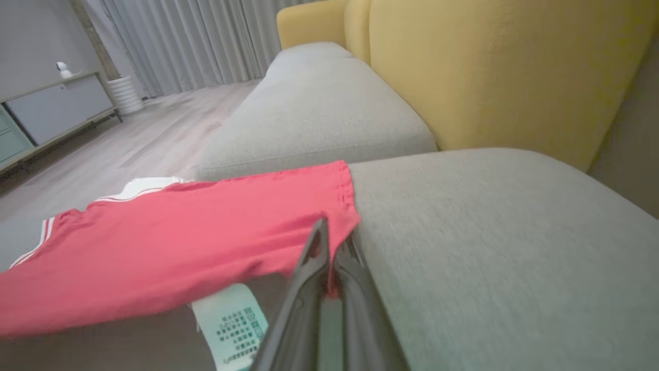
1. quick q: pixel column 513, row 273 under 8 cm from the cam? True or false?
False
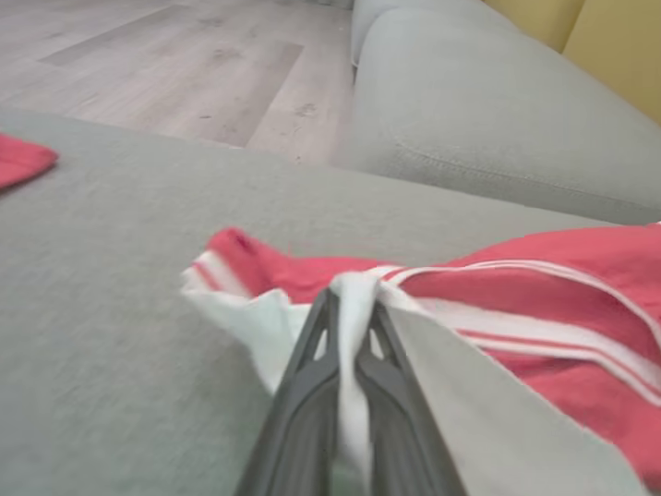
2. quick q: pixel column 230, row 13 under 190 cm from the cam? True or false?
False
